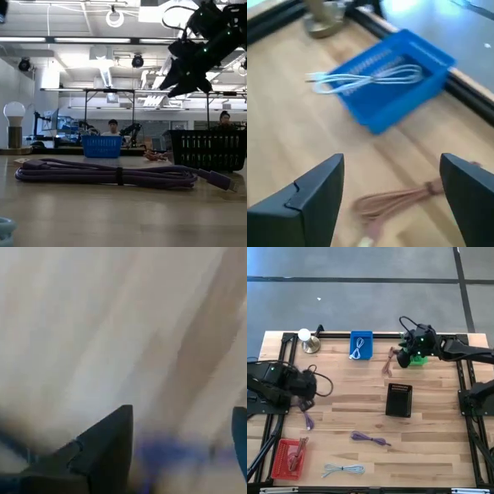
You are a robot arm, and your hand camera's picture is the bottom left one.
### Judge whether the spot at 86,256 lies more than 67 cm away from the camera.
no

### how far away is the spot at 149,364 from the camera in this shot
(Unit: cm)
27.6 cm from the camera.

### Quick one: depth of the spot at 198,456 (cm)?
I'd estimate 27.0 cm.

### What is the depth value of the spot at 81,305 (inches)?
About 11.4 in from the camera.

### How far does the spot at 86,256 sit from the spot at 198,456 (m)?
I'd say 0.233 m.

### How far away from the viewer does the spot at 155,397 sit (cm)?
About 27.7 cm from the camera.

